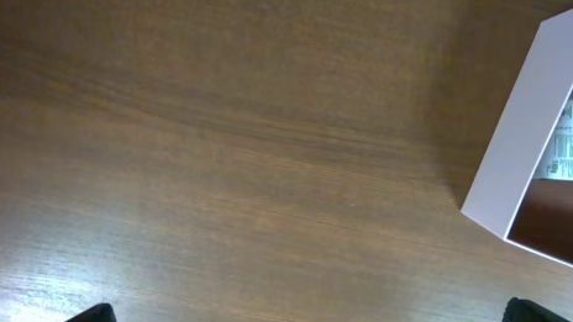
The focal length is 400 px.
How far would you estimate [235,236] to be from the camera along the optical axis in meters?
0.400

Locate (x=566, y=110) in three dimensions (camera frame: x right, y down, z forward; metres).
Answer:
(0.238, -0.044, 0.324)

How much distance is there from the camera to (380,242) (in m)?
0.388

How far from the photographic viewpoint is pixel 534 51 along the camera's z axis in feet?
1.136

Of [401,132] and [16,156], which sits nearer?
[401,132]

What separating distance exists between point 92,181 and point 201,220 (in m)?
0.114

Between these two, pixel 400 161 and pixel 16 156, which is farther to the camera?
pixel 16 156

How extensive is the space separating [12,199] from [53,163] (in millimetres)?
58

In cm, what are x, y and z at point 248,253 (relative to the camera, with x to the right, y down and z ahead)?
(-3.7, 9.3, 40.1)

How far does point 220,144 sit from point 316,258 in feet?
0.479

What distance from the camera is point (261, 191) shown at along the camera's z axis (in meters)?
0.394

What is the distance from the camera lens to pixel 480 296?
384mm

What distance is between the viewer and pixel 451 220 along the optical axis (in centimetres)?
37.9

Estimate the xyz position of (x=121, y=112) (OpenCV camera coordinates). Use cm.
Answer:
(-15.7, -4.5, 39.9)

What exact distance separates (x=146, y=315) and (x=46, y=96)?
23.7 centimetres

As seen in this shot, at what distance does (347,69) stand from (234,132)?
0.402ft

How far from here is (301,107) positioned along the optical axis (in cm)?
38.2

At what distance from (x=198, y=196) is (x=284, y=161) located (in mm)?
92

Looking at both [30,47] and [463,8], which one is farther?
[30,47]

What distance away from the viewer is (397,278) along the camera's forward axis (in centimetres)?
39.0

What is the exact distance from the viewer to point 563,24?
31.3 cm
